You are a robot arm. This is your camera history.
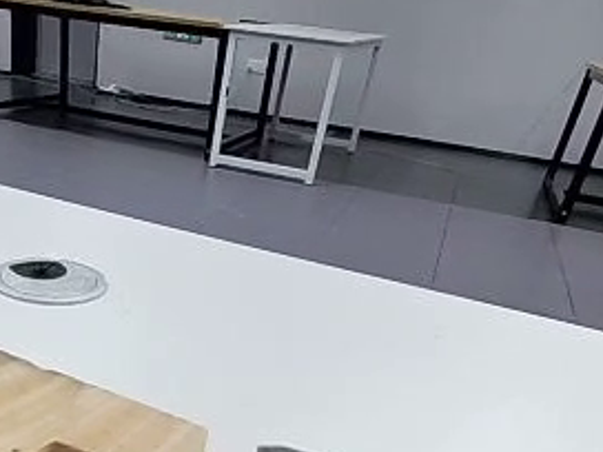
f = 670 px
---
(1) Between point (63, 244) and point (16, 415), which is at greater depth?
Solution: Point (63, 244).
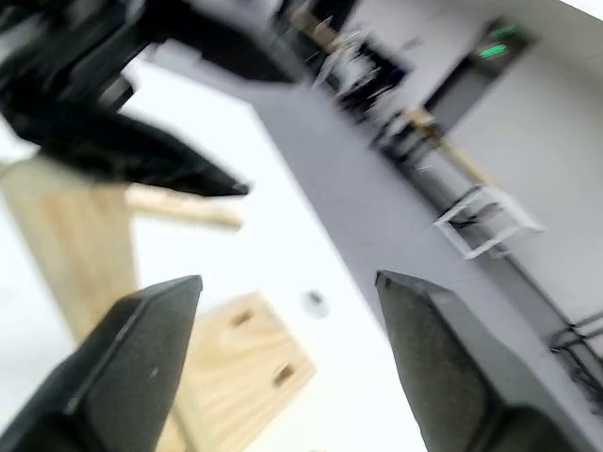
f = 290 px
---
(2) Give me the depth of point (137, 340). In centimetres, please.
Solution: 6.5 cm.
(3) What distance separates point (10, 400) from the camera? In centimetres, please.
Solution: 21.5 cm.
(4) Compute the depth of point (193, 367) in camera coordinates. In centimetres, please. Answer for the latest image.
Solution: 27.4 cm.
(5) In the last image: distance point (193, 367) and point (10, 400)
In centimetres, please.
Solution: 13.7 cm.
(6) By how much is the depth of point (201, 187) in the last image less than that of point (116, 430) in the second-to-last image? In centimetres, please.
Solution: 4.1 cm.
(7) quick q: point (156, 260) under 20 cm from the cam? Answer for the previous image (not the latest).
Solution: Nope.
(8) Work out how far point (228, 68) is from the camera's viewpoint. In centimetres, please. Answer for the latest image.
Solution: 13.0 cm.
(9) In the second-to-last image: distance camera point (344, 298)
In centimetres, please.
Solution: 36.4 cm.
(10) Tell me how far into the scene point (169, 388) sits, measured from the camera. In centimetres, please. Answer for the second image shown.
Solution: 7.8 cm.
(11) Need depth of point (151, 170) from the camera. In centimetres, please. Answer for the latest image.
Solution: 11.9 cm.
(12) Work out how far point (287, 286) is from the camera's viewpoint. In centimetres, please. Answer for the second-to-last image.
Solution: 36.7 cm.
